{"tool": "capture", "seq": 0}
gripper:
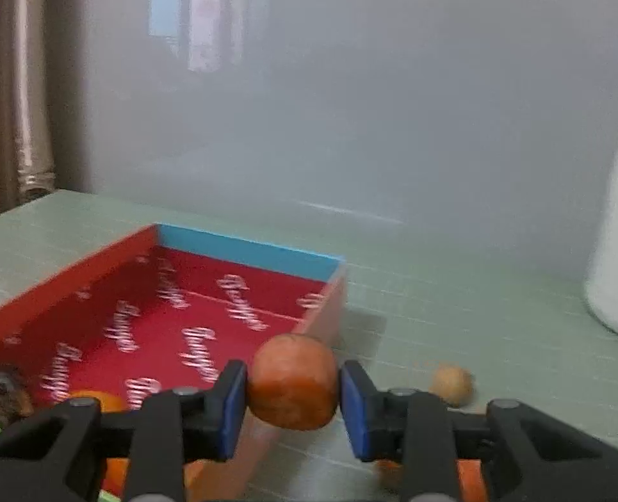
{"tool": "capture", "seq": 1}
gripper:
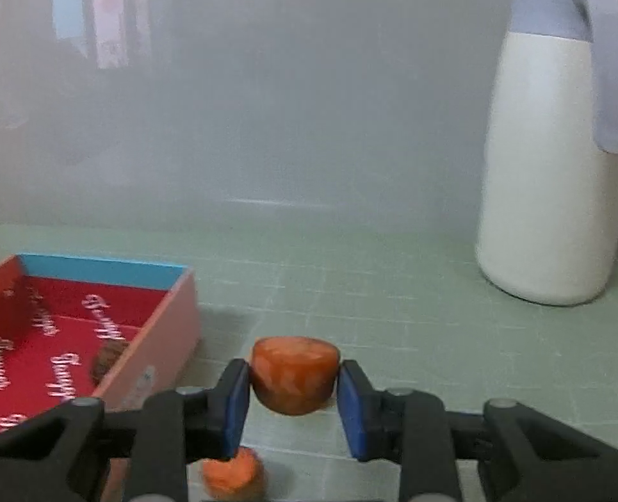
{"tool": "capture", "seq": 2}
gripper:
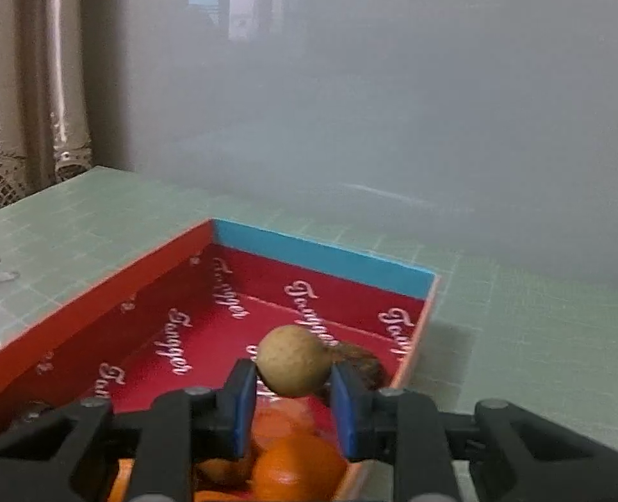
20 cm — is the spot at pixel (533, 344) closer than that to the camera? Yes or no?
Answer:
no
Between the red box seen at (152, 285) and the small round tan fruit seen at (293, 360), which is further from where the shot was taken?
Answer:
The red box, I'd say.
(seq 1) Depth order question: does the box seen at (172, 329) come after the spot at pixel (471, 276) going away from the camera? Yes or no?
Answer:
no
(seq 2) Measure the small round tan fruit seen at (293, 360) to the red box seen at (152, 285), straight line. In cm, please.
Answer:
Best guess: 18.9 cm.
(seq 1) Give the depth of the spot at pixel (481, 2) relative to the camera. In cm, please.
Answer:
Around 39.3 cm.
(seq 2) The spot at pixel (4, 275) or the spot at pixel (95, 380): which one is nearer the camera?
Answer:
The spot at pixel (95, 380) sits closer.
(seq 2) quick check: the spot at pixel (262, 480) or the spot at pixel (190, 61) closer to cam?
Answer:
The spot at pixel (262, 480) is nearer.
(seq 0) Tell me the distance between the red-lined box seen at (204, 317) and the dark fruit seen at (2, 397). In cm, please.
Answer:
~17.8 cm
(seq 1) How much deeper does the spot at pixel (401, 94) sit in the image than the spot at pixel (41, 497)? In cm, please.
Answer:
Estimated 39.8 cm.
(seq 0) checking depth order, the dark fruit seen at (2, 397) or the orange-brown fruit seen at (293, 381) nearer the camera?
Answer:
The orange-brown fruit is nearer.
